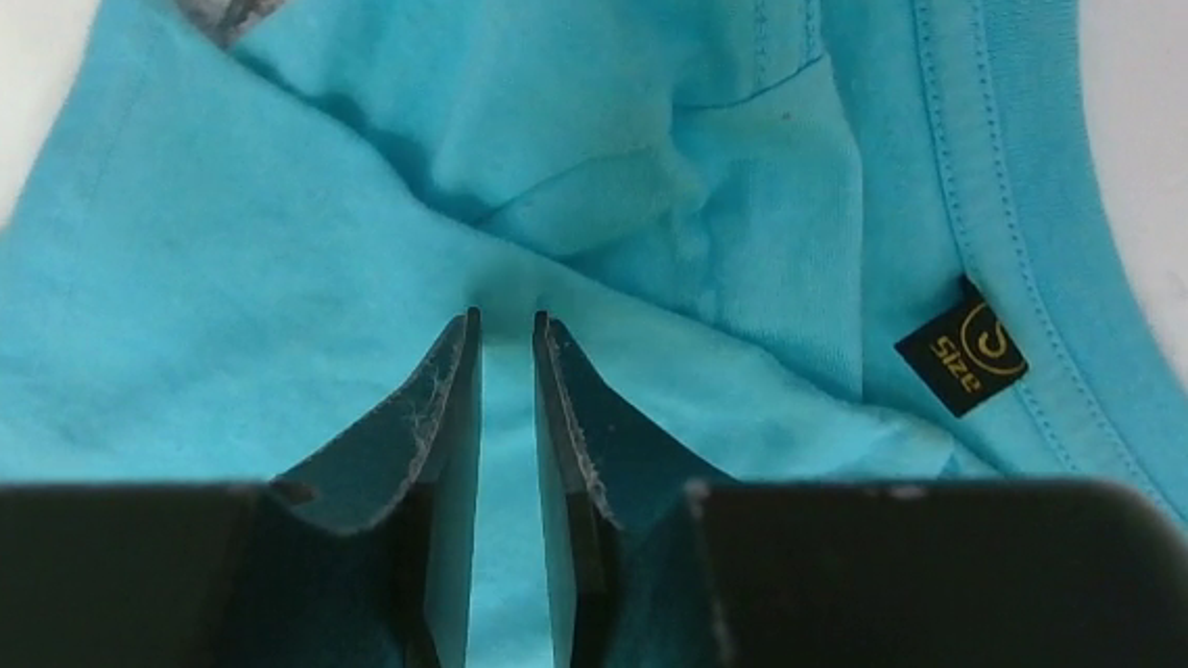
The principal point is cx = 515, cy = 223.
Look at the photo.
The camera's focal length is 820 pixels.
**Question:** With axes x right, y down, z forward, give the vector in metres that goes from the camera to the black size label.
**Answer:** (0.077, 0.023, 0.139)

